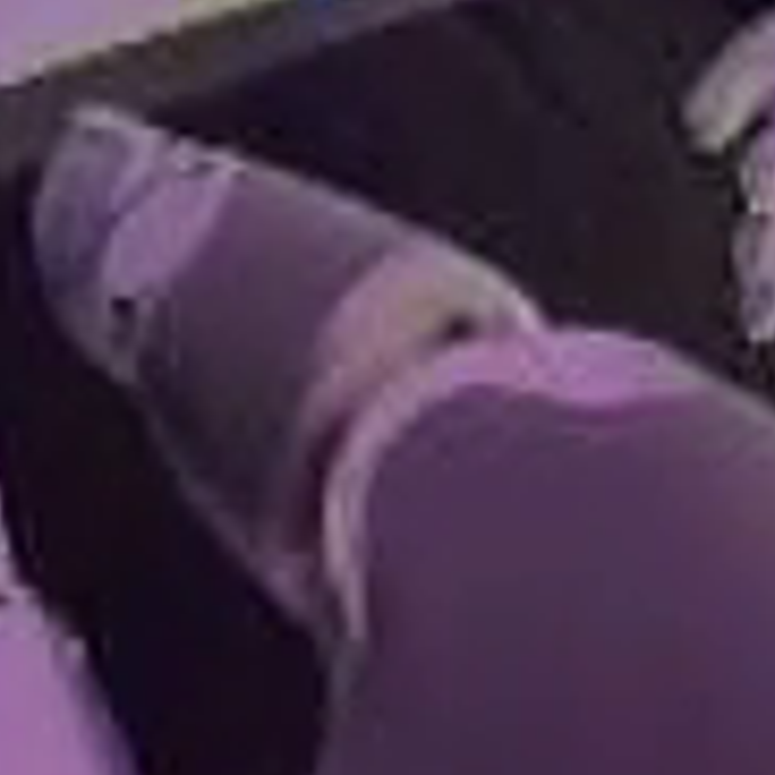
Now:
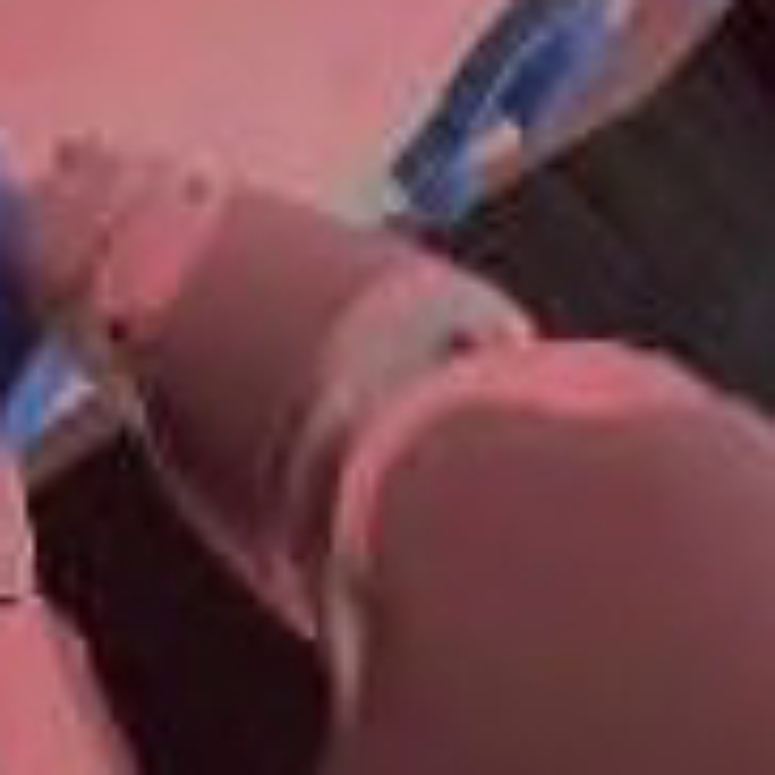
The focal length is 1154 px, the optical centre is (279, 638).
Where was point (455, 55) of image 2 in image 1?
out of view
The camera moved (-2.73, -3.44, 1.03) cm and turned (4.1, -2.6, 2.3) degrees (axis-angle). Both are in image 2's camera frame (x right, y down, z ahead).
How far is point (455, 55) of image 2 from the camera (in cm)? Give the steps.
Match in image 1: out of view, so can't triangulate
Depth by eye ~ 26.2 cm
